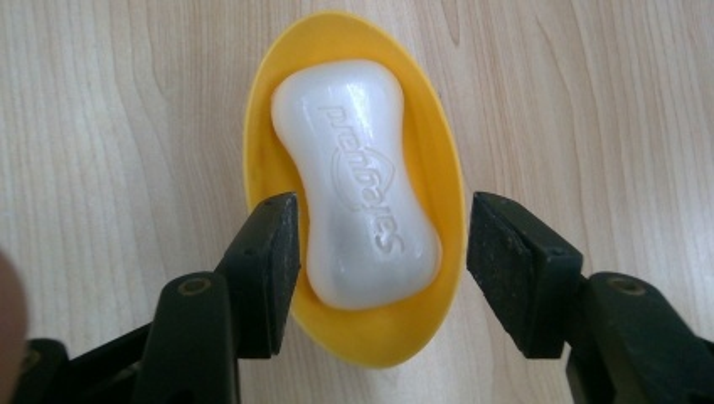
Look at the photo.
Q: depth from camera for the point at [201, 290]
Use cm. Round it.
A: 6 cm, roughly.
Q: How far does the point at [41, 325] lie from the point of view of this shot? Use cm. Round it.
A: I'd say 17 cm.
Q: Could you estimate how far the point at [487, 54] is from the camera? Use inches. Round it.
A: Its depth is about 8 in.
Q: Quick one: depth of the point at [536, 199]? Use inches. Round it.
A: The point at [536, 199] sits about 8 in away.
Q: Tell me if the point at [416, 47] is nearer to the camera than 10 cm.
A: no
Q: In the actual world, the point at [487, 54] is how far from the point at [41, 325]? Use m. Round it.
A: Looks like 0.26 m.
